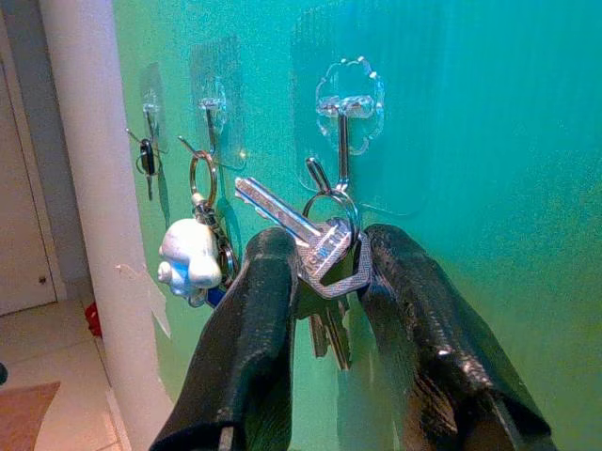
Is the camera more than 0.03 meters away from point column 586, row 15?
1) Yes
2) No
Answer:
1
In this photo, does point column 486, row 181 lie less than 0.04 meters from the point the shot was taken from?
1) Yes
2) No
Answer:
2
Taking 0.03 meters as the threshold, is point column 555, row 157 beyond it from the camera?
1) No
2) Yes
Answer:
2
